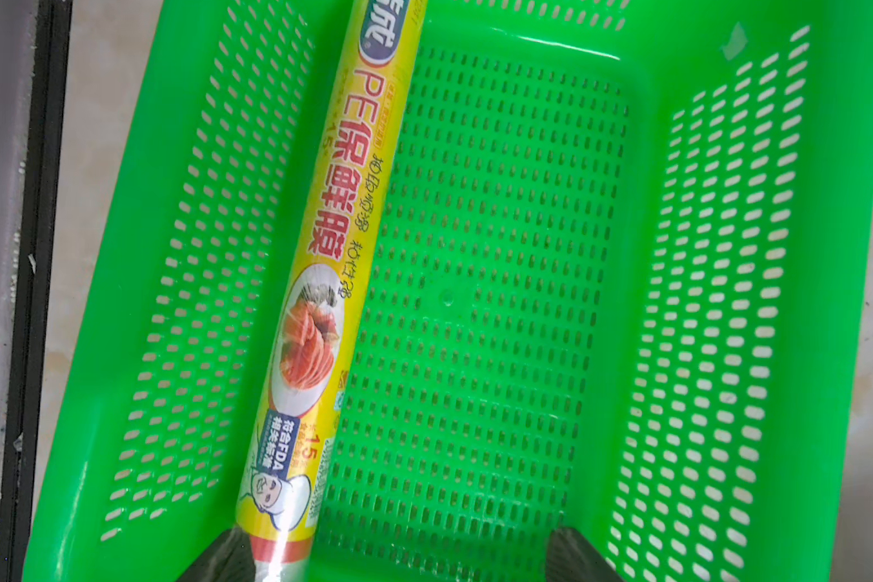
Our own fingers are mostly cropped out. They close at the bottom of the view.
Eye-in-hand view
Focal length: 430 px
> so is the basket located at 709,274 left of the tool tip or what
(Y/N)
N.
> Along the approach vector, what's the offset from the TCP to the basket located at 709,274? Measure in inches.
4.5 in.
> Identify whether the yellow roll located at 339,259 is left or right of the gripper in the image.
Left.
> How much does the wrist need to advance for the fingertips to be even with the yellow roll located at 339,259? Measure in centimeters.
13.3 cm.
